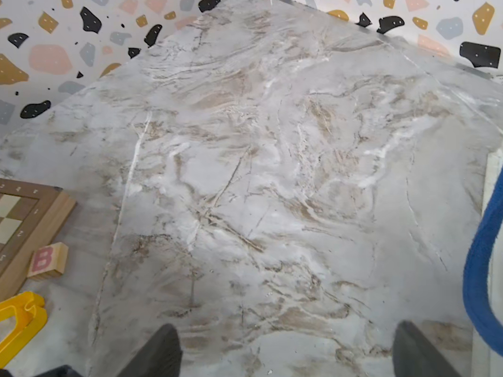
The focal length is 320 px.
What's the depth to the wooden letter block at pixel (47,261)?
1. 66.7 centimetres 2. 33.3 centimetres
2
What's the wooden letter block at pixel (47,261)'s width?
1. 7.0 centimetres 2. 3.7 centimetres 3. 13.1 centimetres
2
